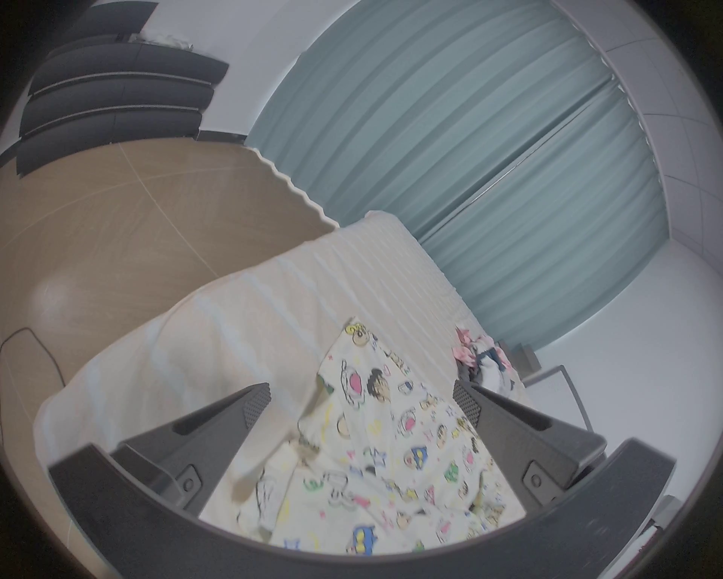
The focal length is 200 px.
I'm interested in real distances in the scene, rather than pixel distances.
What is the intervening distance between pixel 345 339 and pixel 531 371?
2140mm

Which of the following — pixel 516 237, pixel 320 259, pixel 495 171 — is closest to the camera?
pixel 320 259

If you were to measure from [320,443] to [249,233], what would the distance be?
3.102 feet

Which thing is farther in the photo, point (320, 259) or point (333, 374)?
point (320, 259)

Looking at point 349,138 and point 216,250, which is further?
point 349,138

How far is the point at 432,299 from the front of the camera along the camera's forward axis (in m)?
0.754

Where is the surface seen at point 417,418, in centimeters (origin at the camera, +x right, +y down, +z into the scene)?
(9.9, 23.0, 30.1)

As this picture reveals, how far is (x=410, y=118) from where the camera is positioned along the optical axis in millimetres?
1009

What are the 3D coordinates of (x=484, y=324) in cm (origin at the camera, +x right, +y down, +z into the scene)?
(111.2, 31.5, 158.1)

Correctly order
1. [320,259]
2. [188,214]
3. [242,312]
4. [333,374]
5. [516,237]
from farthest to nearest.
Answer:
[516,237] → [188,214] → [320,259] → [333,374] → [242,312]

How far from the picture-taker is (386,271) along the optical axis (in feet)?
1.915

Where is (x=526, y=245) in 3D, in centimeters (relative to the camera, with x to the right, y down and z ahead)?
(122.5, -32.8, 115.7)

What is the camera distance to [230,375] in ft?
0.525

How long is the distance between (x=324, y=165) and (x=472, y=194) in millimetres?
1081

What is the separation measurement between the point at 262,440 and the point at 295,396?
0.060 m

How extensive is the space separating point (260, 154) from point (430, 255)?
5.408ft

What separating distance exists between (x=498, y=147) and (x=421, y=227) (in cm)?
78.4

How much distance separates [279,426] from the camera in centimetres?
16.3

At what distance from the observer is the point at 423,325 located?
1.802 ft

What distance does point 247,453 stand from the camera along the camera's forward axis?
0.126 metres

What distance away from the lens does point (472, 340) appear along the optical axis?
28.80 inches

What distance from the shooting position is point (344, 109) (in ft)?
3.473

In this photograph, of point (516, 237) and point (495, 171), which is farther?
point (516, 237)
